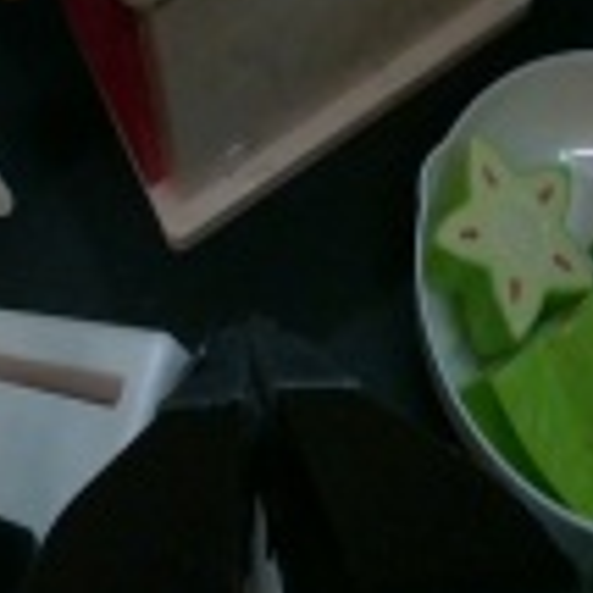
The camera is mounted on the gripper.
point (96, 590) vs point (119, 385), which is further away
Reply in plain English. The more distant is point (119, 385).
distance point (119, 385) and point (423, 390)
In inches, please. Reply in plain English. Roughly 6.2 in in a straight line.
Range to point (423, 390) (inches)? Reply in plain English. I'd estimate 11.2 in.
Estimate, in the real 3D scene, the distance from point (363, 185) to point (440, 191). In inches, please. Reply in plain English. Around 1.5 in.
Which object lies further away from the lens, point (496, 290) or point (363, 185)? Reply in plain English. point (363, 185)
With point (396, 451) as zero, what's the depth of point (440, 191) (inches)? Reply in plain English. About 6.9 in.
